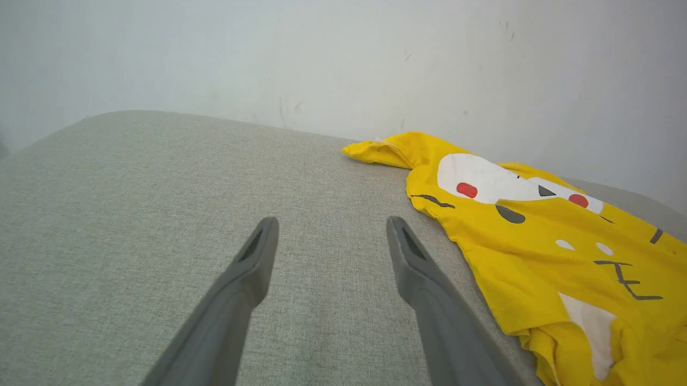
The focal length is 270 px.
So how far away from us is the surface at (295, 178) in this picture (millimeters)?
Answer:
roughly 299 millimeters
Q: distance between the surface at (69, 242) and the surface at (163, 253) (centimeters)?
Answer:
roughly 7.5 centimeters
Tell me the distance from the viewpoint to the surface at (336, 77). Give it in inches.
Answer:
roughly 20.9 inches
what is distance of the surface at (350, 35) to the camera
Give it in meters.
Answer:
roughly 0.486 meters
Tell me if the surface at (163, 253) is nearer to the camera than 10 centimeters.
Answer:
no
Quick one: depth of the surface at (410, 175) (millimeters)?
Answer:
roughly 328 millimeters
